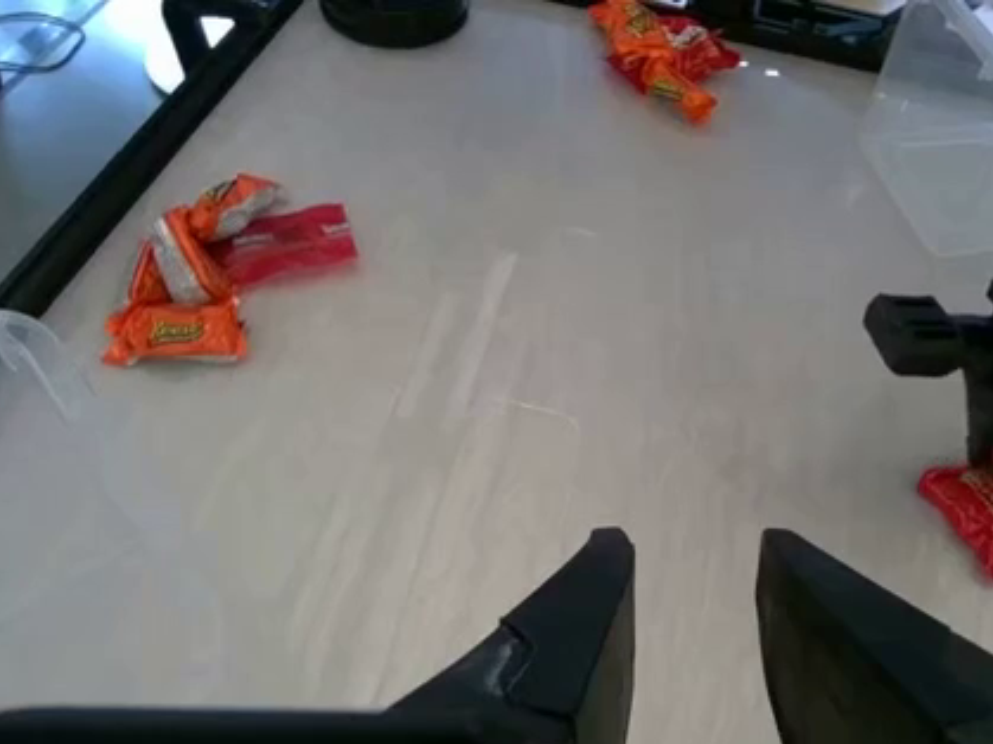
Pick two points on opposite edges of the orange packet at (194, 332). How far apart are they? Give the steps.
Real span ≈ 7.4 cm
Endpoints: (111, 336), (241, 330)
Span in the image = √((241 - 111)² + (336 - 330)²) = 130 px
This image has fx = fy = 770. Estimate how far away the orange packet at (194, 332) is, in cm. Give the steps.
Distance from the camera = focal length · real span / span in the image = 770 · 7.4 / 130 = 43.8 cm
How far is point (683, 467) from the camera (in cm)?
45.3
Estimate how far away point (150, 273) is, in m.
0.459
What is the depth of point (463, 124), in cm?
59.9
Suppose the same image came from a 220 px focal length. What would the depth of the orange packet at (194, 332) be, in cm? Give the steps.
Distance from the camera = focal length · real span / span in the image = 220 · 7.4 / 130 = 12.5 cm
